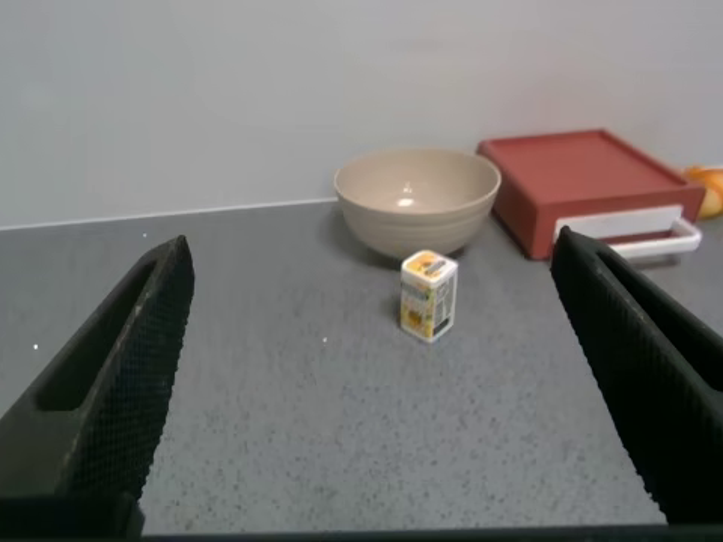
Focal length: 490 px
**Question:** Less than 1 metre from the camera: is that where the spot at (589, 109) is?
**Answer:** Yes.

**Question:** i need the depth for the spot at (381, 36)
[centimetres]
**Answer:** 64.7 centimetres.

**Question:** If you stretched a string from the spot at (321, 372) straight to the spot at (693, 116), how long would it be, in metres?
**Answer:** 0.687 metres.

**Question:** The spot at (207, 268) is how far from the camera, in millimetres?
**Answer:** 618 millimetres.

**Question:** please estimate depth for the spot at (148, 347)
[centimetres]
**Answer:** 8.7 centimetres.

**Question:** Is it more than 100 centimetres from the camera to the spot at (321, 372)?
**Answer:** No.

